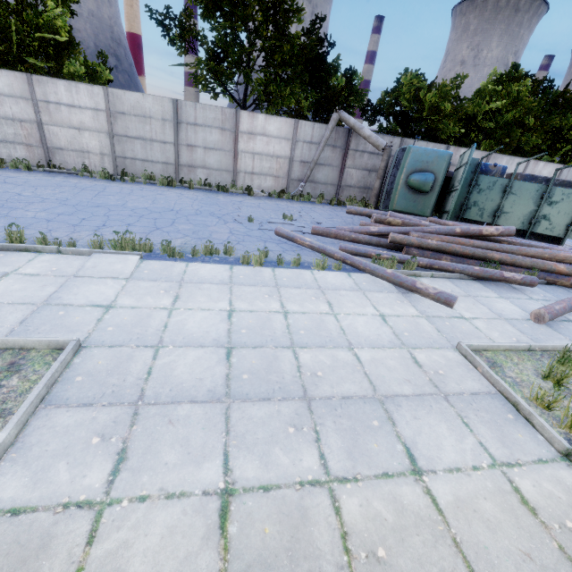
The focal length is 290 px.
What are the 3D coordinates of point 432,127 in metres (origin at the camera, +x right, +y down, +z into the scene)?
(9.05, -9.83, 17.72)

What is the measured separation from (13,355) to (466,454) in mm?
5655

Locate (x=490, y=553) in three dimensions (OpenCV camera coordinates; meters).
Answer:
(1.77, 2.31, 2.47)

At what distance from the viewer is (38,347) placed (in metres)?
3.75

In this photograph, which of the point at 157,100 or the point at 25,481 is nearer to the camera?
the point at 25,481

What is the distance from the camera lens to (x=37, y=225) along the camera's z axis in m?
7.43

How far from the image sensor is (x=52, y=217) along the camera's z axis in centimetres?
808

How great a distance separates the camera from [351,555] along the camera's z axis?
7.64 feet

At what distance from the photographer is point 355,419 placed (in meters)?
3.50

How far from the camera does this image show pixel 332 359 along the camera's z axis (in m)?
4.41

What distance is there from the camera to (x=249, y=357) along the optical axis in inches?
165

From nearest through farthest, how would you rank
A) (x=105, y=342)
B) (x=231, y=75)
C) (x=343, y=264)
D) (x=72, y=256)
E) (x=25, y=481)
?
(x=25, y=481) < (x=105, y=342) < (x=72, y=256) < (x=343, y=264) < (x=231, y=75)

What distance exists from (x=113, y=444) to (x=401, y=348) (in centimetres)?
428

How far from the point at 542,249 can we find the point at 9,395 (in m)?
12.5

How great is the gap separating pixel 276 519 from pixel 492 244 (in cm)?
979

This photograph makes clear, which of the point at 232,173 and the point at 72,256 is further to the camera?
the point at 232,173

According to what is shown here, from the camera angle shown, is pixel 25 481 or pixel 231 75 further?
pixel 231 75

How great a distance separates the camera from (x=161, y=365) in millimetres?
3822

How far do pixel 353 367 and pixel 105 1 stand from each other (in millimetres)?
103468

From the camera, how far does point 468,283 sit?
8.02 meters

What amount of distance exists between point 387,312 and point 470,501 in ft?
11.5

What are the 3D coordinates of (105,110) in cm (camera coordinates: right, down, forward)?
(-823, -798, 1300)

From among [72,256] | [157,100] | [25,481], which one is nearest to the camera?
[25,481]
